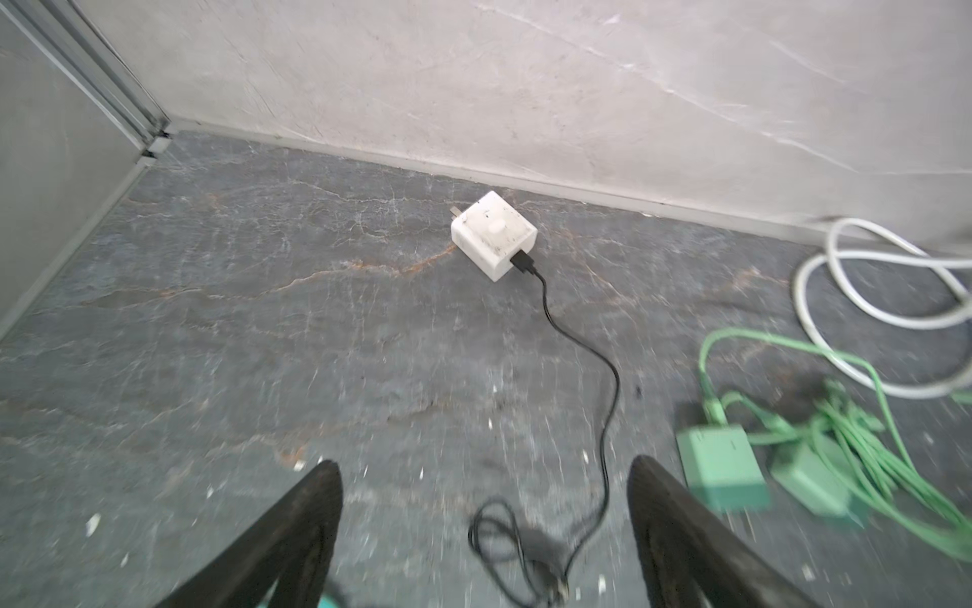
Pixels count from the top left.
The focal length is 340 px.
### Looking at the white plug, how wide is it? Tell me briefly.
Around 57 mm across.

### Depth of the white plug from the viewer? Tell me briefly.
Roughly 294 mm from the viewpoint.

